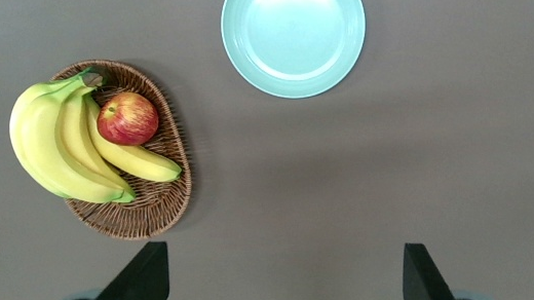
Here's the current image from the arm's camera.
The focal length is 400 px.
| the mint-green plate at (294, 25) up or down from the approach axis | up |
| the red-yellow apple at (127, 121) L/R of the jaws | left |
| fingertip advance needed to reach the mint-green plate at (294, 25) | 41.3 centimeters |
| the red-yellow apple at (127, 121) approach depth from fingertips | 37.1 centimeters |
